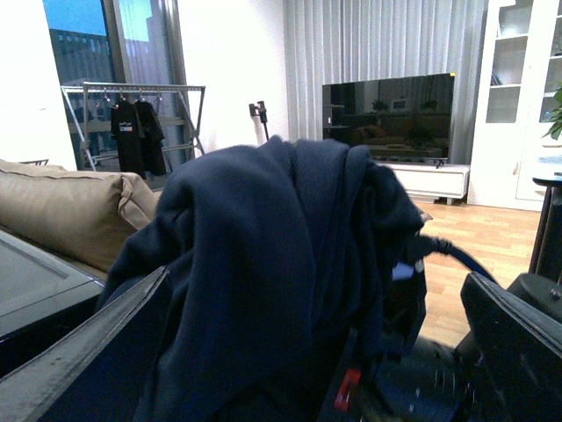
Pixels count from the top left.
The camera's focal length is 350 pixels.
Between the spot at pixel (202, 253) and the spot at pixel (514, 308), which is at greater depth?
A: the spot at pixel (202, 253)
B: the spot at pixel (514, 308)
A
Determine the distance from the spot at pixel (202, 253) to the spot at pixel (317, 183).
A: 100 mm
B: 57 mm
B
Could you estimate how far the spot at pixel (497, 309) is from the camera?
A: 51 mm
B: 138 mm
C: 84 mm
C
Determine the distance from the spot at pixel (205, 267) to the spot at pixel (204, 216). Use millimeters. Roughly is fine.
18 mm
How far into the scene is the spot at pixel (204, 216), counting from the camera?
A: 62 mm
B: 125 mm
B
What is the Euclidean distance between the spot at pixel (514, 308) and the spot at pixel (543, 372)? Use millimeters. Roughly is fine.
14 mm
How far from the camera would you say the spot at pixel (317, 183) is?
A: 149 mm
B: 1180 mm
C: 297 mm
D: 592 mm
A
Which one is closer up, the spot at pixel (543, 372) or the spot at pixel (205, 267)?
A: the spot at pixel (543, 372)
B: the spot at pixel (205, 267)
A
